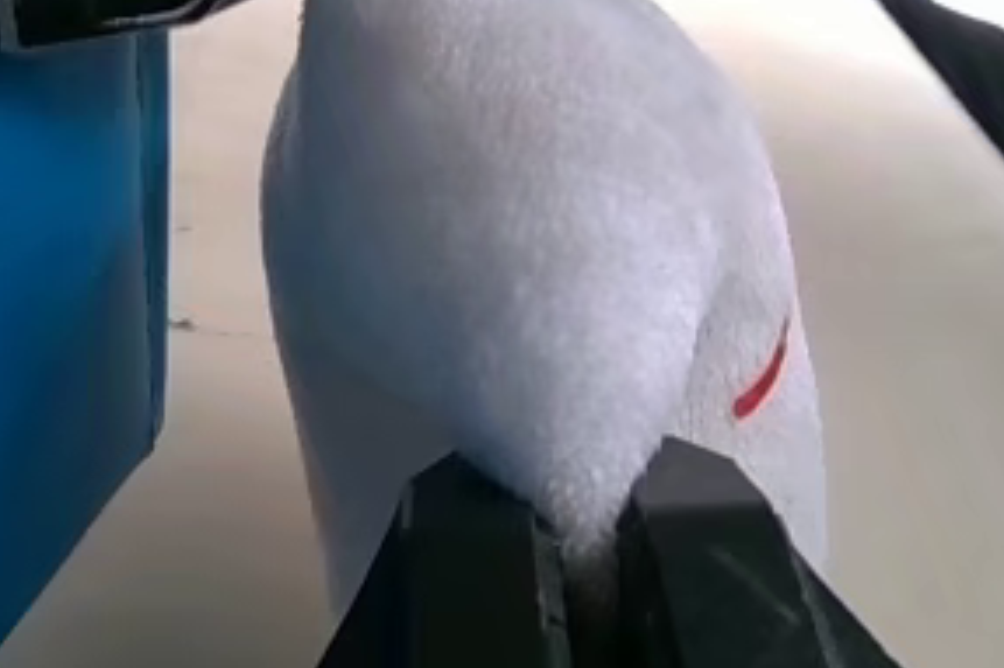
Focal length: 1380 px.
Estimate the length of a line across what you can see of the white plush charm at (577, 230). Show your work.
True size ~ 3.8 cm
Endpoints: (266, 263), (781, 210)
Size in the image = sqrt((781 - 266)**2 + (263 - 210)**2) = 518 px
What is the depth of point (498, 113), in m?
0.087
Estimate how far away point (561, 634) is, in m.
0.069
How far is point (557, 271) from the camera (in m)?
0.081
